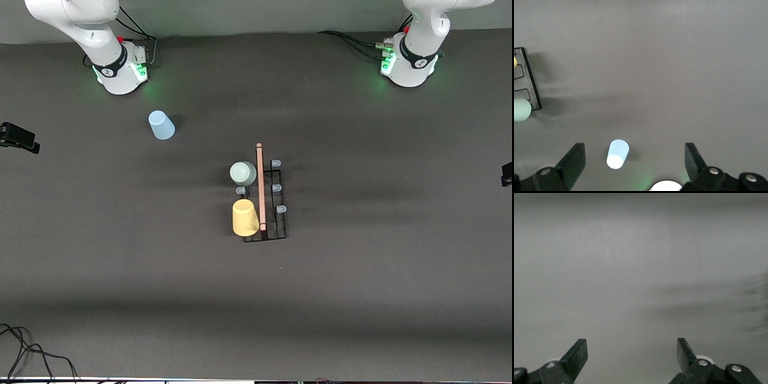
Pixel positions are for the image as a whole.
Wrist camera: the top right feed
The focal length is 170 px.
How far is the holder near (520, 84) away from the blue cup near (618, 154)? Use mm. Approximately 433 millimeters
Determine the physical width of the blue cup near (618, 154). Use mm. Approximately 69 millimeters
Please, the length of the blue cup near (618, 154)? Use mm. Approximately 109 millimeters
